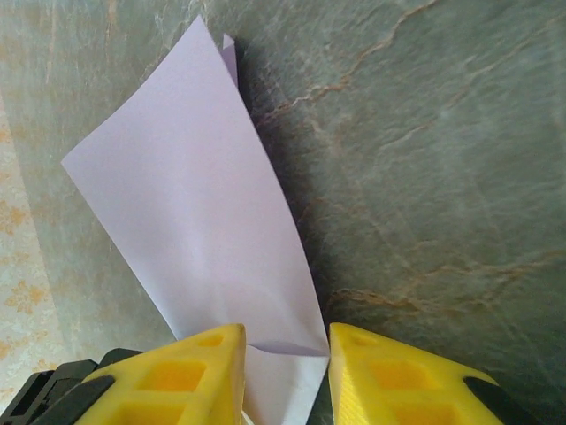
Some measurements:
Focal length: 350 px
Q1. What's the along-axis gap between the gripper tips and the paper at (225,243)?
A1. About 33 millimetres, forward only.

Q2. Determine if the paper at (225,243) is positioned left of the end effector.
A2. yes

